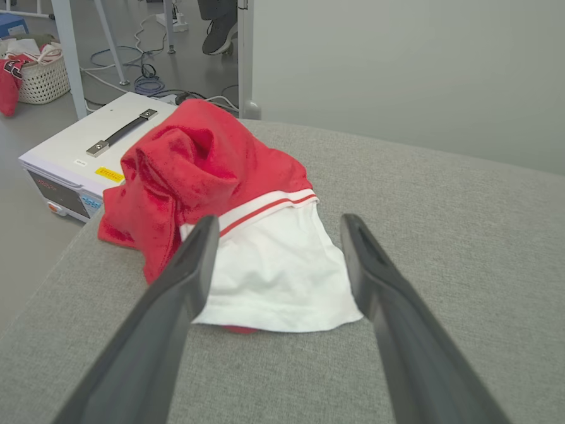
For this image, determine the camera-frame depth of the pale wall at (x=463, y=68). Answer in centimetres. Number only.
52.1
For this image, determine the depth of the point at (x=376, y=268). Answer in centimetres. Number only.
8.1
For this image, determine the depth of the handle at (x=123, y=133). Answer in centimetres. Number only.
67.8
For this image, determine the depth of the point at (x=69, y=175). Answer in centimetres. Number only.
58.2
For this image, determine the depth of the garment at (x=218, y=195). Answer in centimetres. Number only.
18.5
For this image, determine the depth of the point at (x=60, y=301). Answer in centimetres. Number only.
23.5
